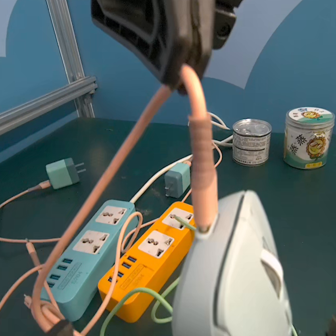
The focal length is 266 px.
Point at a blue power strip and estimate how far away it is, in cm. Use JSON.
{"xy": [88, 254], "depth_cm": 30.4}
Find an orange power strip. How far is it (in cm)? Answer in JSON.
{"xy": [149, 262], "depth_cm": 29.1}
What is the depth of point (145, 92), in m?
0.71
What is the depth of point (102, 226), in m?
0.34
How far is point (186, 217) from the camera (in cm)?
34.5
